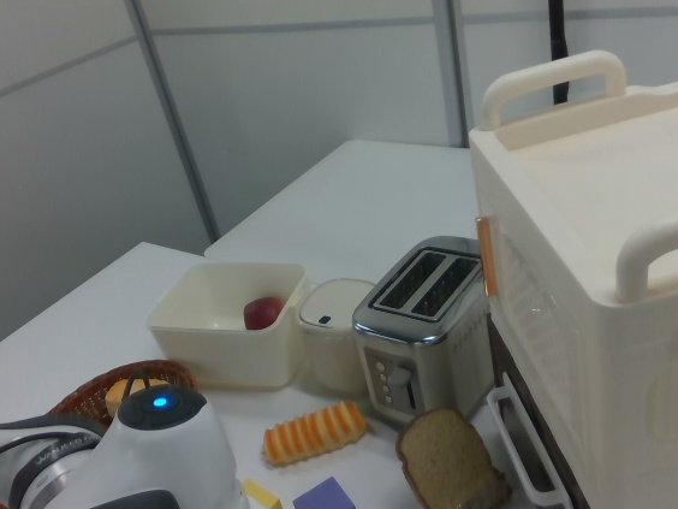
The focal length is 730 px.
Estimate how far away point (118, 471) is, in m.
0.570
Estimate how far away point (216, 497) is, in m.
0.614
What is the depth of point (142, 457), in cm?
57.3
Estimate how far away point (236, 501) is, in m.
0.645
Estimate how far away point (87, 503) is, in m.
0.559
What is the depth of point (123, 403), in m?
0.604
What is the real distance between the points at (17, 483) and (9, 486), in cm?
1.7
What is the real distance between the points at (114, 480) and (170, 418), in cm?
6.3
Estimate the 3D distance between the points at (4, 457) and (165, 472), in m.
0.153
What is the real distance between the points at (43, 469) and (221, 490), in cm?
14.7
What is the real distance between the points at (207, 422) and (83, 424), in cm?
14.1
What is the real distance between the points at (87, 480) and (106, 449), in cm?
2.7
